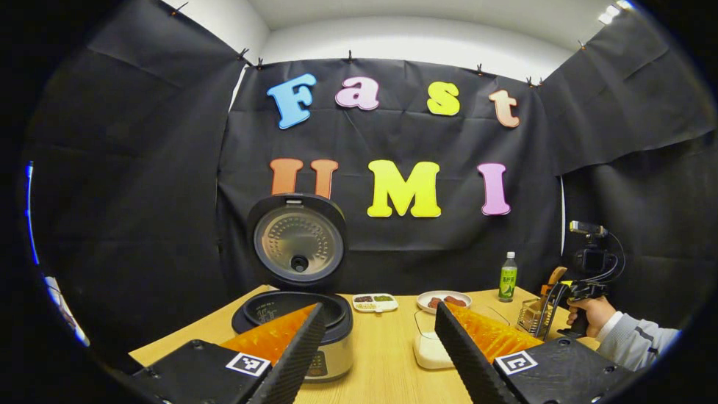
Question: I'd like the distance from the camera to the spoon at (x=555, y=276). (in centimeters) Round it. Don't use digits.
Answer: Thirty-eight centimetres.

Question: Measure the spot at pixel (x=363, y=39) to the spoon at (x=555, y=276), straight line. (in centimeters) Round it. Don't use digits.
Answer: One hundred sixty-five centimetres.

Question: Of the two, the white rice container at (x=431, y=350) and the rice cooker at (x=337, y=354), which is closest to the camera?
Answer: The rice cooker.

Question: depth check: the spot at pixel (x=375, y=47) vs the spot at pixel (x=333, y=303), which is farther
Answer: The spot at pixel (x=375, y=47).

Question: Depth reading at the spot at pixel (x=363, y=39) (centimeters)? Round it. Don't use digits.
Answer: One hundred fifteen centimetres.

